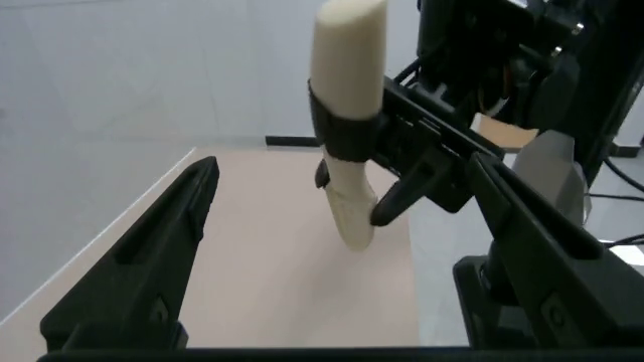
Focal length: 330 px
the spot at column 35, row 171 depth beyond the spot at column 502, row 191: 39.3 centimetres
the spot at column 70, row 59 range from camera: 54.6 centimetres
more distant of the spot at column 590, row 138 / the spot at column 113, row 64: the spot at column 113, row 64
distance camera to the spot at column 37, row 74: 49.4 centimetres
